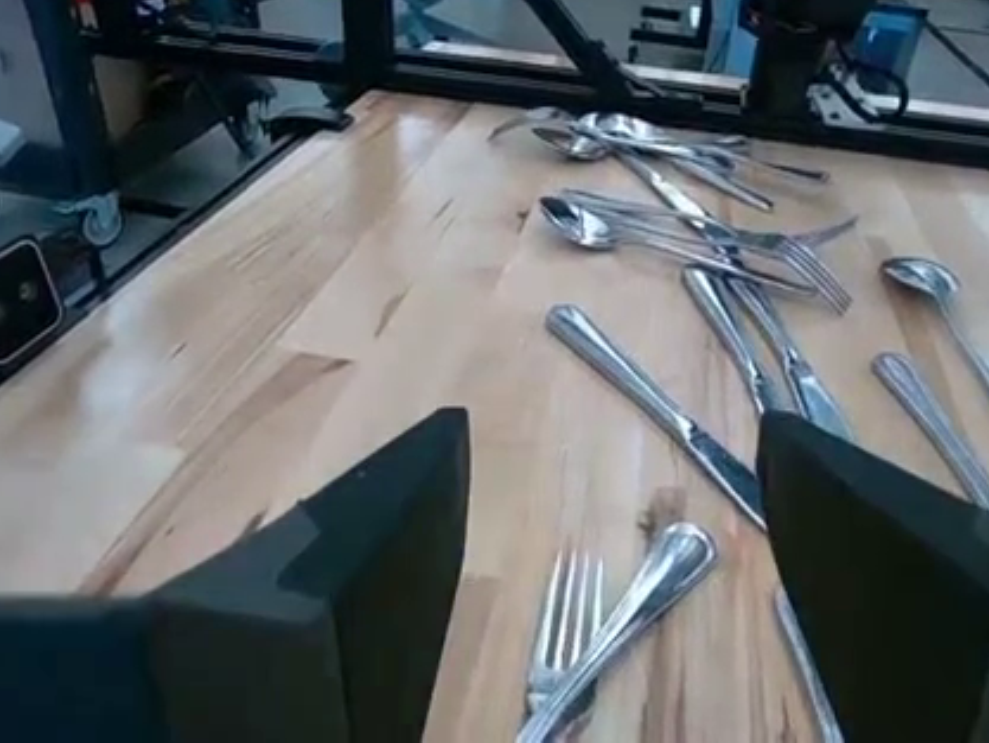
Query: In the image, to move the slim handle at (705, 288) to the fork at (575, 592), is the direction down or up?
Result: Down
Query: Should the robot shift its gripper right or left to make more space between the gripper and the slim handle at (705, 288)?
Result: Left
Query: With the fork at (575, 592) as the destination, does the slim handle at (705, 288) travel closer to the camera or farther from the camera?
Result: Closer
Query: Can you tell me which way the gripper should slide sideways to line up with the utensil handle at (895, 371)?
Result: Right
Query: Which way must the fork at (575, 592) move to reach the utensil handle at (895, 371), left or right?
Result: Right
